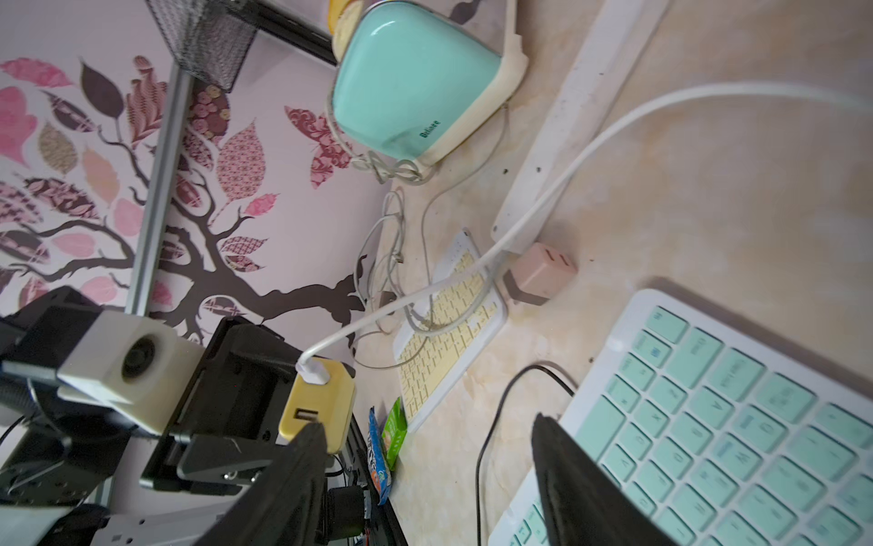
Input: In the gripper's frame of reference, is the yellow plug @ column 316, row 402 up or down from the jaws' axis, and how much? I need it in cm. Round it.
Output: down: 5 cm
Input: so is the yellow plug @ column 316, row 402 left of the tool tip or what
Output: yes
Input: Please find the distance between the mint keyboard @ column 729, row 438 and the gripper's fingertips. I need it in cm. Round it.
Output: 17 cm
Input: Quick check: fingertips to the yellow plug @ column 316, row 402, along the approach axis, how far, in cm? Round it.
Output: 5 cm
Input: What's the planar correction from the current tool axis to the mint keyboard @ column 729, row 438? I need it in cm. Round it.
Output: right: 15 cm and down: 6 cm
